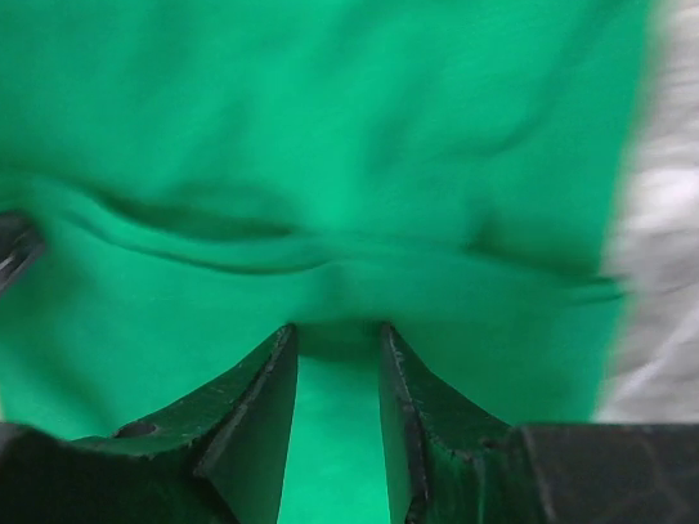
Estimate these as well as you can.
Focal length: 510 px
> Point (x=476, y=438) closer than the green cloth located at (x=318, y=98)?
yes
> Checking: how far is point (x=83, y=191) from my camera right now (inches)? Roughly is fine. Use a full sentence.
Point (x=83, y=191) lies at roughly 7 inches from the camera.
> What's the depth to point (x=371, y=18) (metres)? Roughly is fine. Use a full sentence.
Seen from the camera, point (x=371, y=18) lies at a depth of 0.12 metres.
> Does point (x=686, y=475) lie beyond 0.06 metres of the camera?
no
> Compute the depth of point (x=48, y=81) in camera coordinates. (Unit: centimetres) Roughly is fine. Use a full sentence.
The distance between the lens and point (x=48, y=81) is 17 centimetres.
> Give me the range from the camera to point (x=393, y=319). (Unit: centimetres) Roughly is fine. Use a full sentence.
The depth of point (x=393, y=319) is 15 centimetres.
